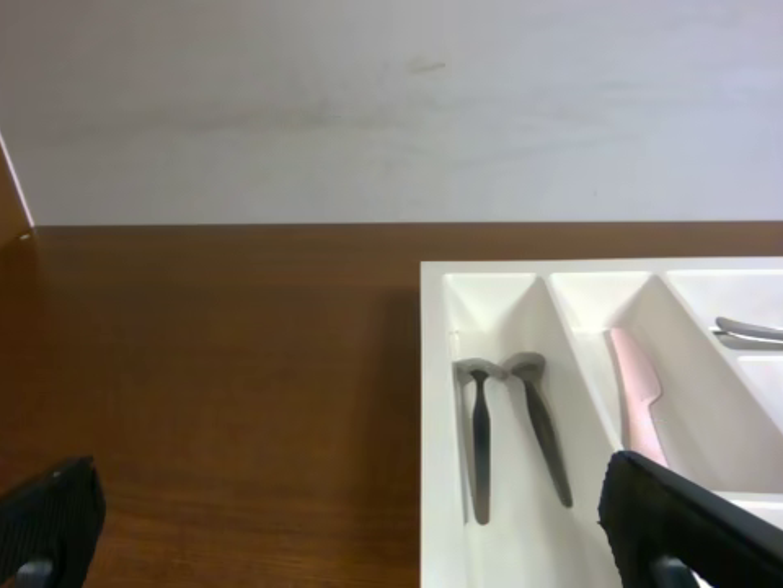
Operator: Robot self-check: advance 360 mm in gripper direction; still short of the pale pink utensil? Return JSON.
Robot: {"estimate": false}
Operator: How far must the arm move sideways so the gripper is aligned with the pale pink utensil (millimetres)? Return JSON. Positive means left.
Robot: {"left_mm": -186}
